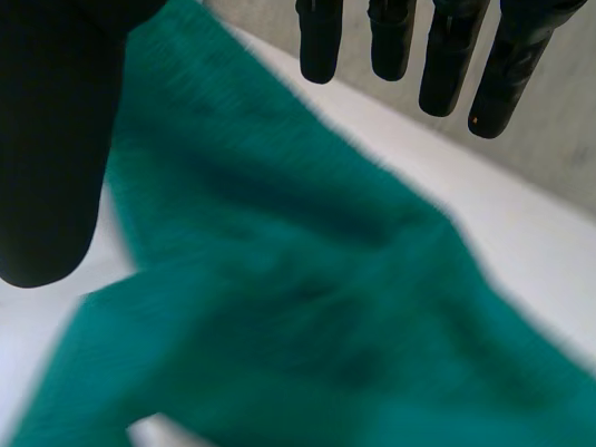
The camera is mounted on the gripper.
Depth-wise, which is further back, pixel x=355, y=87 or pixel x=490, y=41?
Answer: pixel x=355, y=87
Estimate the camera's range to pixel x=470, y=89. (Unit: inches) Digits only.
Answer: 27.2
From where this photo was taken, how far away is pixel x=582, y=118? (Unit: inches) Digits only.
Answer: 24.3
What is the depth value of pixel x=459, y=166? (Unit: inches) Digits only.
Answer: 25.8
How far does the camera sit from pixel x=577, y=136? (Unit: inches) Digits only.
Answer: 24.7
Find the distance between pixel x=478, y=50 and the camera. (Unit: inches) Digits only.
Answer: 26.3
